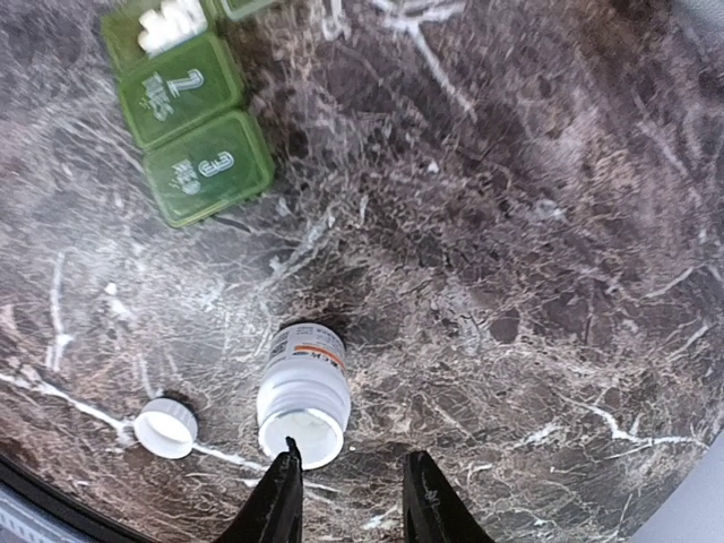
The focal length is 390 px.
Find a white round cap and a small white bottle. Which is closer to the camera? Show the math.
White round cap: at (166, 429), depth ≈ 16.0 cm
Small white bottle: at (302, 401), depth ≈ 11.1 cm
Compare the depths: 11.1 < 16.0
Closer to the camera: small white bottle
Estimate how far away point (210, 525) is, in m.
0.20
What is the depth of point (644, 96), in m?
0.14
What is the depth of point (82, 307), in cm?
15.2
